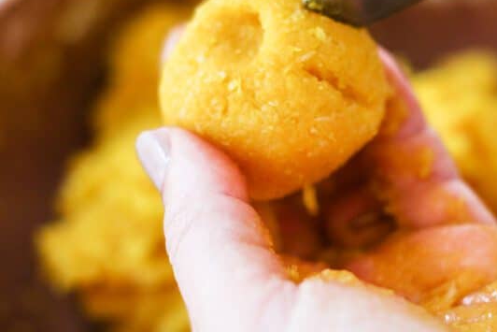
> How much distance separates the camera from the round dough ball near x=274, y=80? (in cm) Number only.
21.5
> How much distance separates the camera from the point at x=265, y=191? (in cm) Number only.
22.4
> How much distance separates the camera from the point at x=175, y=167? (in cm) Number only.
20.8
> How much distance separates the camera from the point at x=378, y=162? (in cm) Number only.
25.9
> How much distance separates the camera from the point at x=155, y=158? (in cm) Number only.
21.8
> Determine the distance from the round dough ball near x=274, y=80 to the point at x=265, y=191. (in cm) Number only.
2.6
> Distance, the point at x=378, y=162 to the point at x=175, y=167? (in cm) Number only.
6.7
